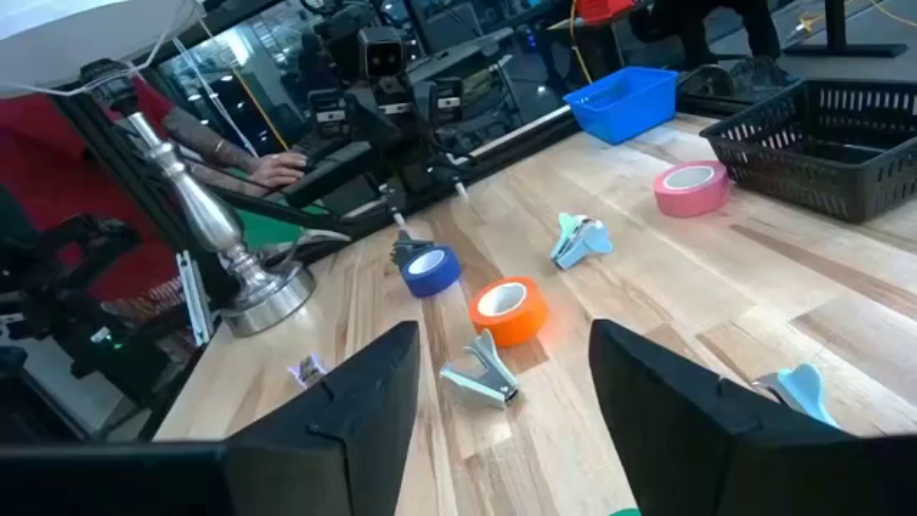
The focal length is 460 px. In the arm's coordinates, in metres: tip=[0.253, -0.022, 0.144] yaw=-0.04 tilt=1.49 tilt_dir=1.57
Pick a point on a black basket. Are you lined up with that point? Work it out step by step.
Black basket: at (854, 116)
Going straight down, the gripper lands: below the picture
Offset right in the picture ≈ 0.291 m
Offset up in the picture ≈ 0.309 m
Picture right, in the arm's axes = (cos(yaw), sin(yaw)) = (cos(-0.04), sin(-0.04)) = (0.999, -0.040)
Picture up, in the arm's axes = (-sin(yaw), cos(yaw)) = (0.040, 0.999)
Move = offset right × picture right + offset up × picture up = 0.291 × (0.999, -0.040) + 0.309 × (0.040, 0.999) = (0.303, 0.297) m
Target = tip + move = (0.253, -0.022) + (0.303, 0.297) = (0.556, 0.275) m
Distance to move = √(0.303² + 0.297²) = 0.424 m
Lined up (within 0.02 m)? 0.424 ≥ 0.02, so no
